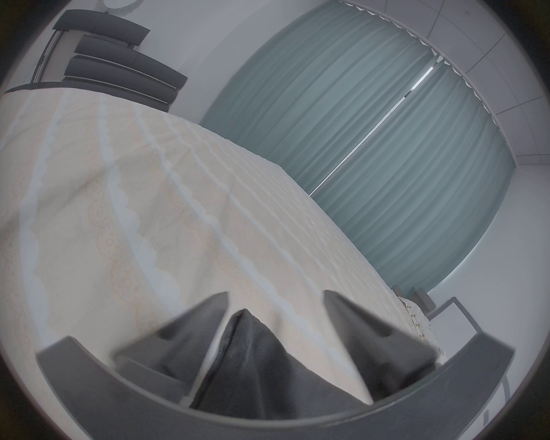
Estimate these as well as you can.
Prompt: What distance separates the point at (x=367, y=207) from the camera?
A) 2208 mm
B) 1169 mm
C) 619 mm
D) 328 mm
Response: B

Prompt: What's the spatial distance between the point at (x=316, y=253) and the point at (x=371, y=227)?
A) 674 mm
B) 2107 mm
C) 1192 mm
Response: C

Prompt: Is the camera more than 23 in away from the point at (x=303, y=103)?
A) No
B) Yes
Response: B

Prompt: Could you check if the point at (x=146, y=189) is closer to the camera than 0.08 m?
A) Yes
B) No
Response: B

